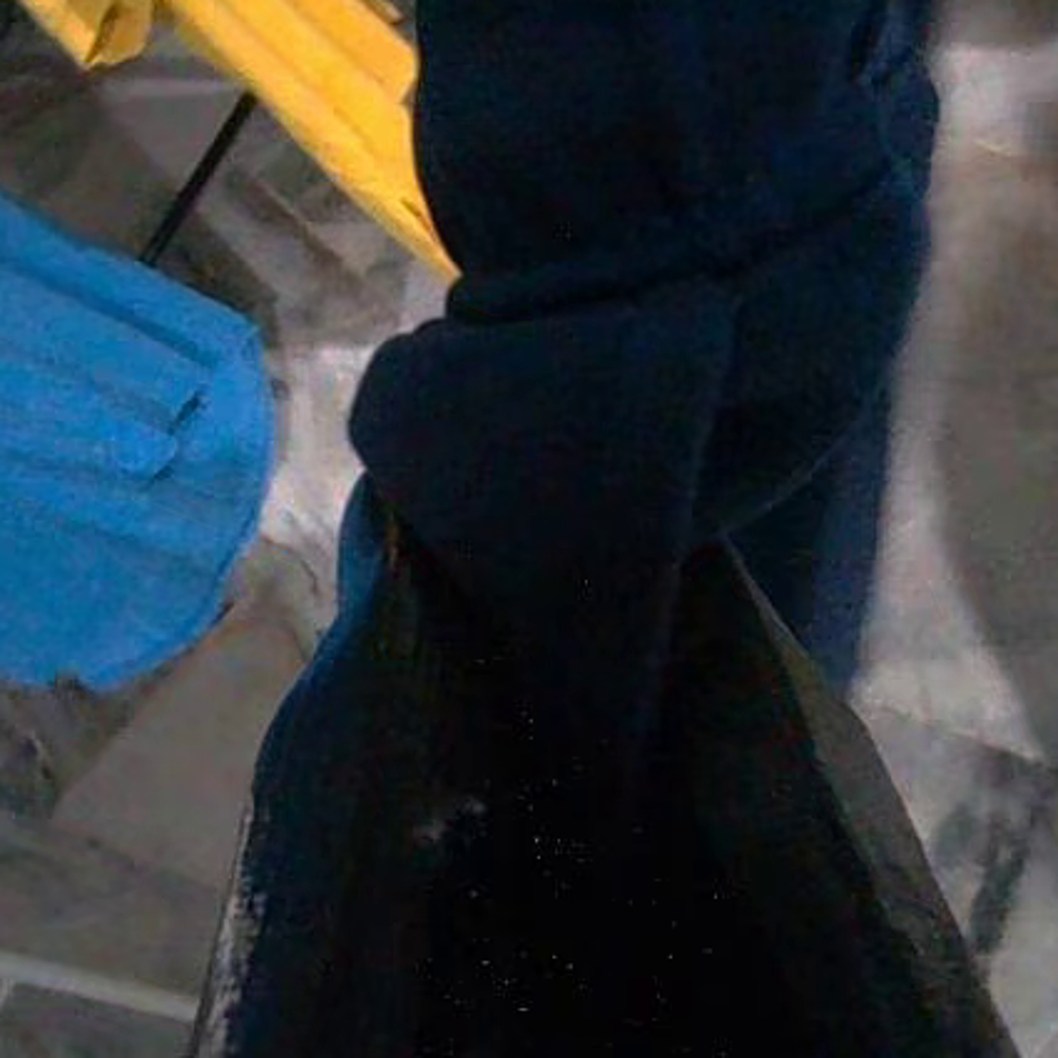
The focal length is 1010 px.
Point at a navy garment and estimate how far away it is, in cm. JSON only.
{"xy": [678, 100], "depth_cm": 7.2}
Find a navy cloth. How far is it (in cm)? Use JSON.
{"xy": [8, 434], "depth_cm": 73.5}
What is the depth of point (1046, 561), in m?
0.727
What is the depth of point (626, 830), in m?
0.062
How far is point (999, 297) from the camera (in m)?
0.807
